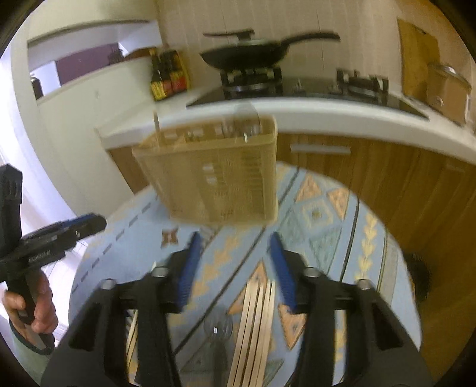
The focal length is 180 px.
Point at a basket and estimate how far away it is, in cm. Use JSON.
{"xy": [214, 179], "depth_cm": 22.3}
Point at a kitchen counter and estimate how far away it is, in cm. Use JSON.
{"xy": [342, 116], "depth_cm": 30.3}
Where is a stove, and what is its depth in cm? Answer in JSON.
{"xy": [307, 90], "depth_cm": 42.5}
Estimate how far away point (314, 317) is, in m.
0.052
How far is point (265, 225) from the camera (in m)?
0.279
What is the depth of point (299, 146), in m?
0.393
